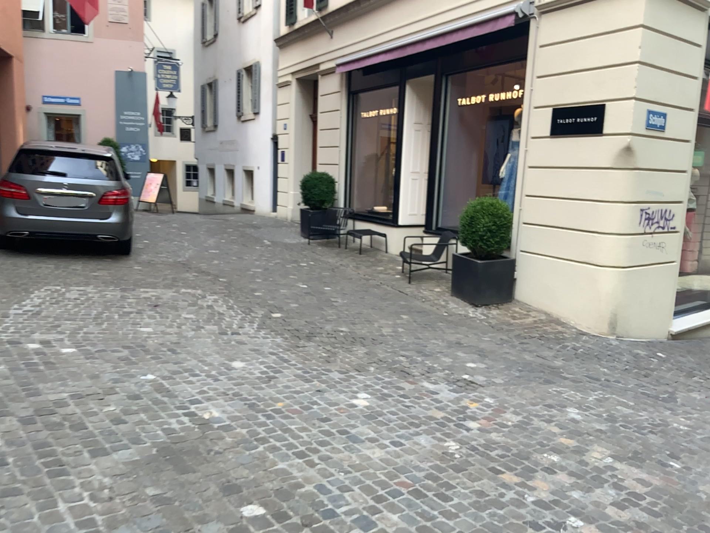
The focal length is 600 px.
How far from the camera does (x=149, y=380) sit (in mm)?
3969

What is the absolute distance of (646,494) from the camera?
3262 millimetres

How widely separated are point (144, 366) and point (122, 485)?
1720mm

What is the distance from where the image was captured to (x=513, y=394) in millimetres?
4719

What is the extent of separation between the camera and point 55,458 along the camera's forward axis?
2775mm

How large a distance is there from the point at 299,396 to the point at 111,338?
183cm

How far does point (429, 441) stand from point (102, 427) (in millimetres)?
1839

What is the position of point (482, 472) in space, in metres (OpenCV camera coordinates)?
(0.72, 1.11, 3.24)

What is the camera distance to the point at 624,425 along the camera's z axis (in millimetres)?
4301

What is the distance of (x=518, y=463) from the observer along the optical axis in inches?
134

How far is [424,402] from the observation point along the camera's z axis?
167 inches

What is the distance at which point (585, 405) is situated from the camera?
4.64 m

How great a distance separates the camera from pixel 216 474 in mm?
2812

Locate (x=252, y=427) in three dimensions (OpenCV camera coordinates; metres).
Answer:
(-0.55, 0.92, 3.41)

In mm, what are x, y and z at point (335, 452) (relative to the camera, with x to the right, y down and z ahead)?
(-73, 1002, 3232)
